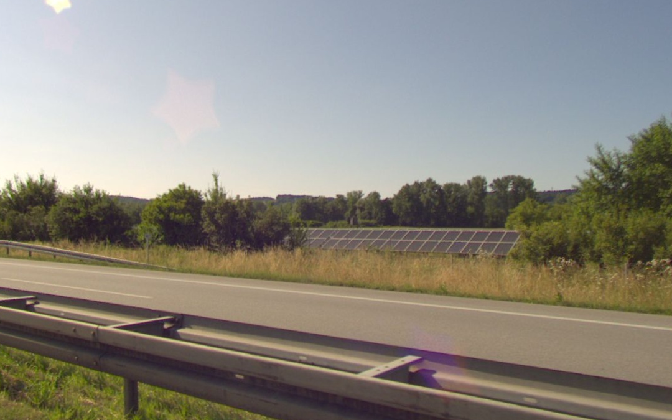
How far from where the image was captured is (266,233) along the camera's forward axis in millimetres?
30837

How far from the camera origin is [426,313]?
11692 millimetres

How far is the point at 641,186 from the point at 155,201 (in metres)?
58.7

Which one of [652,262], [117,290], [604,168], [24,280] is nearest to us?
[117,290]

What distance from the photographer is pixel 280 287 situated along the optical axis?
16637 mm

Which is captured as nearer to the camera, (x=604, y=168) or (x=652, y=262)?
(x=652, y=262)

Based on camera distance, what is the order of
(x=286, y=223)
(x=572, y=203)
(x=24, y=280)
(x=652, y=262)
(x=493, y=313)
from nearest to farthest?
(x=493, y=313), (x=24, y=280), (x=652, y=262), (x=286, y=223), (x=572, y=203)

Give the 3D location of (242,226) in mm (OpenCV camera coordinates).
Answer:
(-4869, 813, 31552)

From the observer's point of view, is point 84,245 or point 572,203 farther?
point 572,203

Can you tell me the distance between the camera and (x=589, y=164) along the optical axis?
254 ft

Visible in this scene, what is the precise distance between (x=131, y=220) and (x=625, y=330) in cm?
3330

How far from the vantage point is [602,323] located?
11251 millimetres

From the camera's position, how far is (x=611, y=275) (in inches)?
825

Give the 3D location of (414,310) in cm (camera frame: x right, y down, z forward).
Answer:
(139, 183, 1201)

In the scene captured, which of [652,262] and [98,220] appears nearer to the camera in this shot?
[652,262]

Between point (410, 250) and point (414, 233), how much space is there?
376 inches

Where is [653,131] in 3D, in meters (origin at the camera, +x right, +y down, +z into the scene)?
(34.03, -8.36, 74.83)

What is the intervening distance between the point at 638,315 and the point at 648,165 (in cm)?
6817

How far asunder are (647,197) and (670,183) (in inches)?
105

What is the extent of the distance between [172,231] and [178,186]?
2637 mm

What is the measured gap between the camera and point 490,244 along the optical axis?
4378 cm

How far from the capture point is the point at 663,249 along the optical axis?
74.6 ft

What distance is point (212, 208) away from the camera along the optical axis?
3277 centimetres
